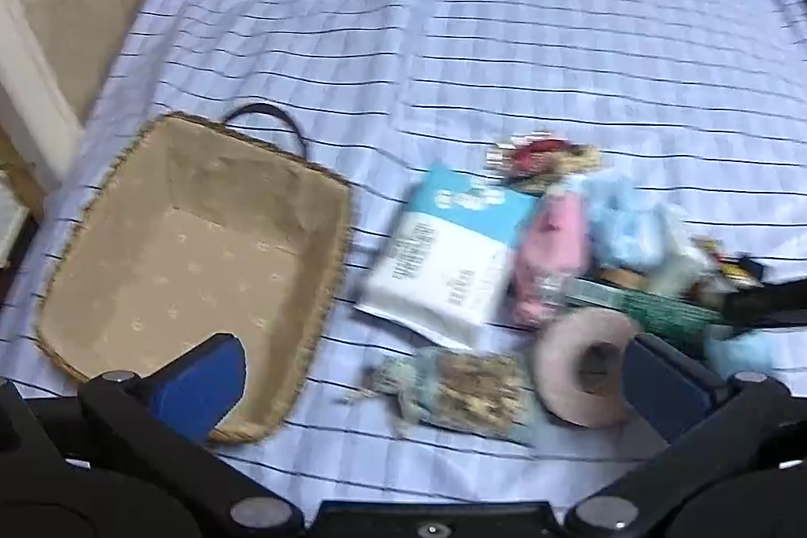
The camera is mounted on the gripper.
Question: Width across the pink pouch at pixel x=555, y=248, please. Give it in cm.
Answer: 5.5 centimeters.

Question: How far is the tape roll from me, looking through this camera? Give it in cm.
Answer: 40.4 centimeters.

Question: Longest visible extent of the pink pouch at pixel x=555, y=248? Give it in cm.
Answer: 11.3 centimeters.

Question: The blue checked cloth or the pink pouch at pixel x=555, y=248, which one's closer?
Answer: The pink pouch.

